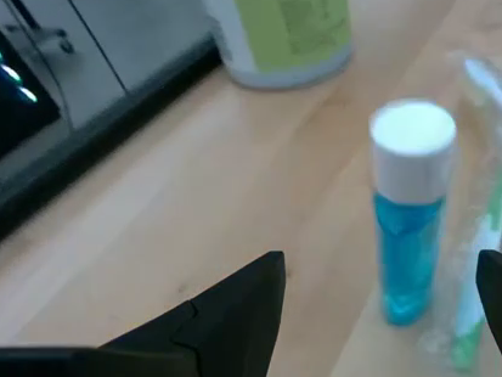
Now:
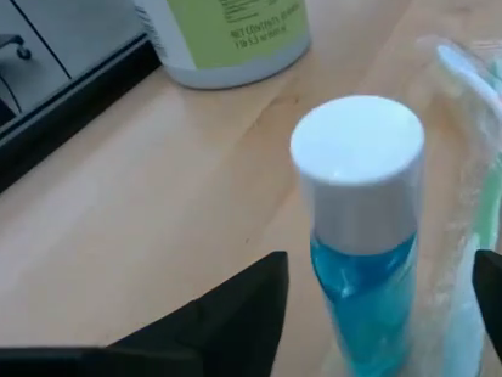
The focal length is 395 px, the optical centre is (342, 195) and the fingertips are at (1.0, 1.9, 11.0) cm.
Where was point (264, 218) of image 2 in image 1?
[313, 198]
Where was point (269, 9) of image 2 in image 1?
[322, 23]
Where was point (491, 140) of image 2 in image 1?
out of view
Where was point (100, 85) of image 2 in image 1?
[158, 94]
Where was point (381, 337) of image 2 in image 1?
[415, 277]
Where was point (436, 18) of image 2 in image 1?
[466, 34]
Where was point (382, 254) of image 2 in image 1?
[422, 206]
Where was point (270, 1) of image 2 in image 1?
[323, 17]
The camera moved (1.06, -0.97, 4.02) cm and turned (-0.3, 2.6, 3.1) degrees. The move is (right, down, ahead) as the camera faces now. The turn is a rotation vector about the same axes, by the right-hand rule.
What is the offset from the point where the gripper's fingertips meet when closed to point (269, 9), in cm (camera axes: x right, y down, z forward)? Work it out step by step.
Same point in image 1: (322, 23)
Lens distortion: small
Corrected for the turn = (322, 23) rotated by (0.3, -2.6, -3.1) degrees = (295, 22)
Disparity in x = 295 − 269 = 26 px
Pixels from centre = 295 − 342 = -47 px
Depth = (focal length × move right − pixels from centre × move ahead) / disparity = (395 × 1.06 − (-47) × 4.02) / 26 = (418.7 − (-188.94)) / 26 = 607.64 / 26 = 23.4 cm
Right of the camera = (x − centre x) × depth / focal length = (269 − 342) × 23.4 / 395 = -4.3 cm
Down from the camera = (y − centre y) × depth / focal length = (9 − 195) × 23.4 / 395 = -11.0 cm
Offset = (right, down, depth) − fingertips = (-4.3, -11.0, 23.4) − (1.0, 1.9, 11.0) = (-5.3, -12.9, 12.4) cm
Between the fingers? no
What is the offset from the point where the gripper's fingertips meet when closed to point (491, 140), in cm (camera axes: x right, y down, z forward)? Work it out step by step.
Same point in image 1: out of view, so can't triangulate
Depth ≈ 17.8 cm
Right of the camera = (x − centre x) × depth / focal length = (491 − 342) × 17.8 / 395 = 6.7 cm
Down from the camera = (y − centre y) × depth / focal length = (140 − 195) × 17.8 / 395 = -2.5 cm
Offset = (right, down, depth) − fingertips = (6.7, -2.5, 17.8) − (1.0, 1.9, 11.0) = (5.7, -4.4, 6.8) cm
Between the fingers? no
